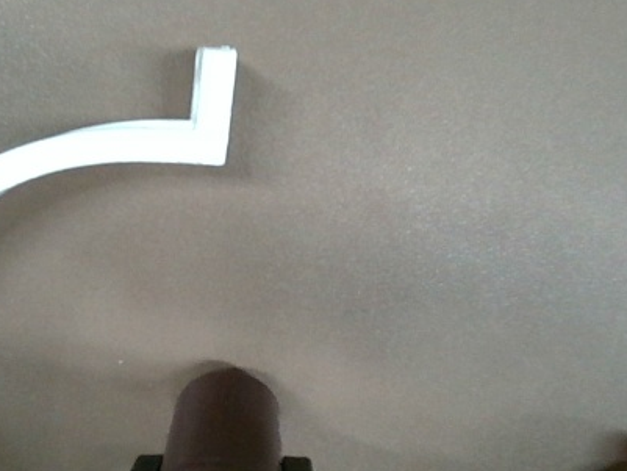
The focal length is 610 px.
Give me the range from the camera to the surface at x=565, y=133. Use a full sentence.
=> Along the camera's viewing axis, the surface at x=565, y=133 is 17.2 centimeters out.
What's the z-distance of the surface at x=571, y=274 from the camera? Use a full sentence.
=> The distance from the camera to the surface at x=571, y=274 is 17.8 centimeters.
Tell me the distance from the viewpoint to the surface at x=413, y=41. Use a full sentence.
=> Measured from the camera, the surface at x=413, y=41 is 15.9 centimeters away.
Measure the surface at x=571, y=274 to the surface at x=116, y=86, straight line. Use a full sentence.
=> The surface at x=571, y=274 and the surface at x=116, y=86 are 13.3 centimeters apart.
